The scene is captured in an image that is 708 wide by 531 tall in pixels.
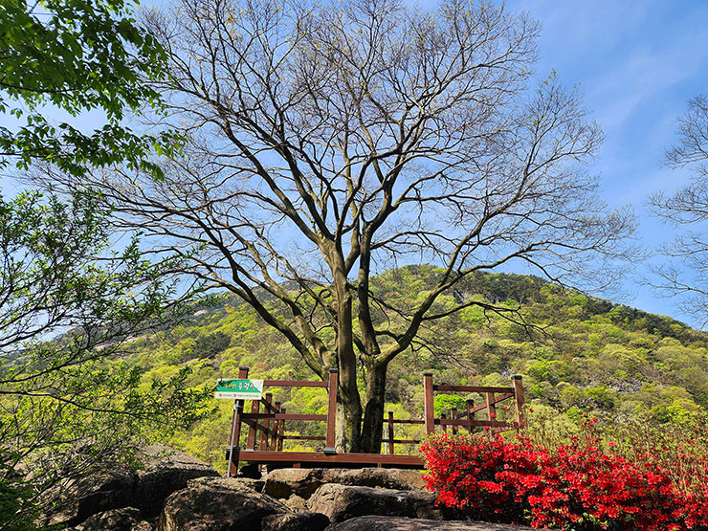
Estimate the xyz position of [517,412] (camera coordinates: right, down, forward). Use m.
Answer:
(2.57, 2.33, 7.00)

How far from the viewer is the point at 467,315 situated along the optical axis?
1369 inches

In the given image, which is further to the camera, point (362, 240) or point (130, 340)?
point (362, 240)

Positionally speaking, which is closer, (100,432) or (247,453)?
(100,432)

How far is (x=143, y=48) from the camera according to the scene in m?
3.89

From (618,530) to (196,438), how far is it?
1655 cm

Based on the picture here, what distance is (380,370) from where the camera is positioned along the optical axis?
862 cm

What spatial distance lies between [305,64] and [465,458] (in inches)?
280

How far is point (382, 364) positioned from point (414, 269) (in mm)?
27054

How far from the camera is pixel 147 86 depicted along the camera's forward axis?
173 inches

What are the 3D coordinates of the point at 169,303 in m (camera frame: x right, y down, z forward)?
(-1.75, 0.36, 4.22)

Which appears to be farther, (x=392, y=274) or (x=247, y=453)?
(x=392, y=274)

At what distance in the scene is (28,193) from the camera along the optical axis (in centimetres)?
358

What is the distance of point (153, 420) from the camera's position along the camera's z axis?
448 cm

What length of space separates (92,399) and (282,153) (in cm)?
601

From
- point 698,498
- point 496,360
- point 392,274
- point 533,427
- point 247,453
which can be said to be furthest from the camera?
point 496,360

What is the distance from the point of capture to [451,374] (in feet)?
82.7

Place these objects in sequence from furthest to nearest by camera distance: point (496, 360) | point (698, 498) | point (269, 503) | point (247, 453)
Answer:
point (496, 360), point (247, 453), point (269, 503), point (698, 498)

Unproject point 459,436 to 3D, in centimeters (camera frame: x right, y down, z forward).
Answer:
(143, 232, 602)

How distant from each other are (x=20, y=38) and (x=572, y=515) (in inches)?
233

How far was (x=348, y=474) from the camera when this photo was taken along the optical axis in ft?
20.5

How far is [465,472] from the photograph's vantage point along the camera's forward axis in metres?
5.07

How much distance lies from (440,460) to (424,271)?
29.0 m
